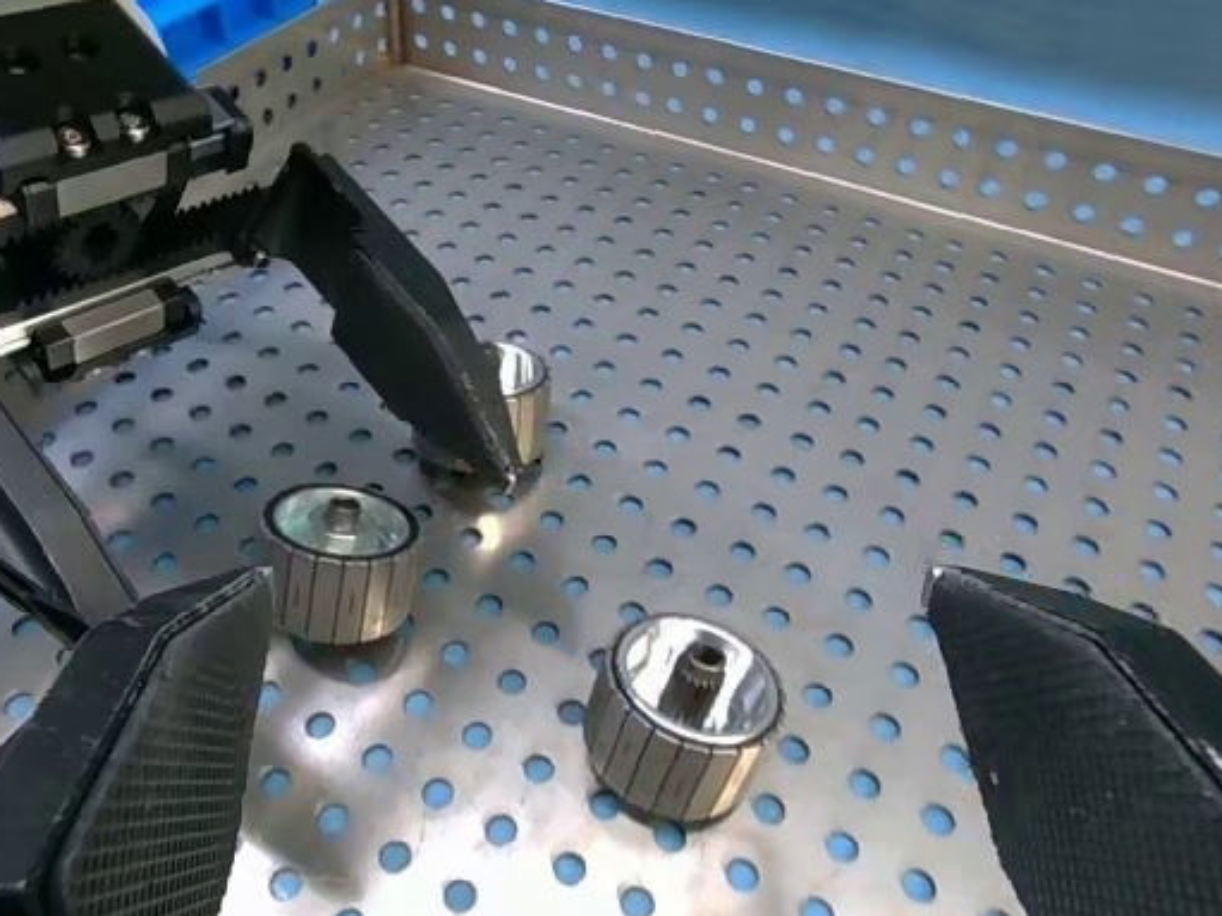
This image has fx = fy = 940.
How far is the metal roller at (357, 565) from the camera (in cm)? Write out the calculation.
Real span ≈ 3.0 cm
Opposite edges: (271, 565), (414, 565)
Span in the image = 414 − 271 = 143 px
Distance = focal length × real span / span in the image = 940 × 3.0 / 143 = 19.7 cm
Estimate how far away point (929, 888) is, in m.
0.18
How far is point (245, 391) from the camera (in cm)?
27.6
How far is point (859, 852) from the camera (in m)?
0.18
